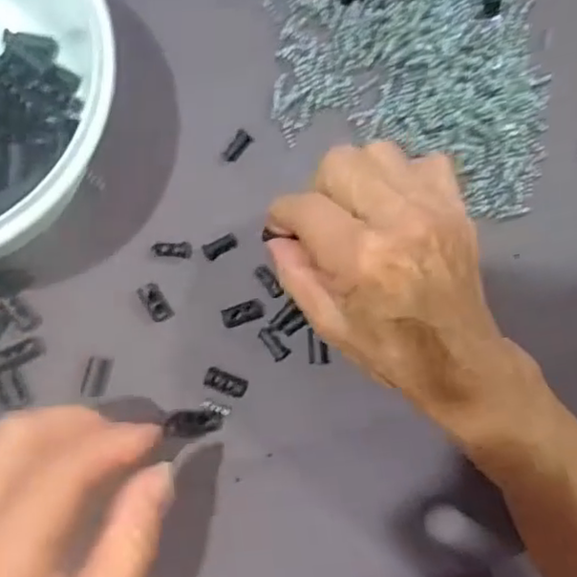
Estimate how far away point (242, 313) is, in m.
0.32
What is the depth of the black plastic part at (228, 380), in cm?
31.6
